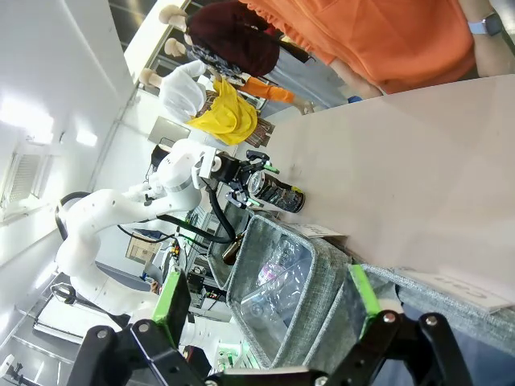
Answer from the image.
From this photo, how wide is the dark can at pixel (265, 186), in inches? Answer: About 2.1 inches across.
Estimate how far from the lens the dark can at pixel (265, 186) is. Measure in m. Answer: It's about 0.638 metres away.
